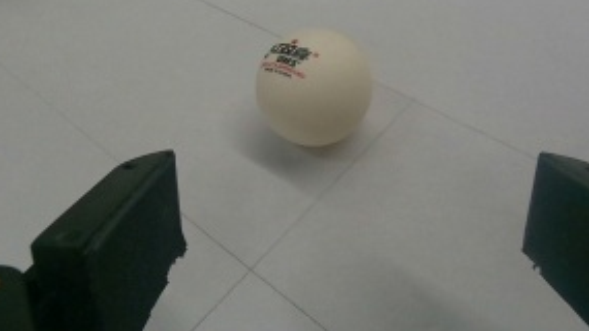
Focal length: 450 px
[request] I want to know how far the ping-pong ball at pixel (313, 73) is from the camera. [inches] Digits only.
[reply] 5.4
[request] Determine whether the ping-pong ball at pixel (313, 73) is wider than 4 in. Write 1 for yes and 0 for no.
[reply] 0
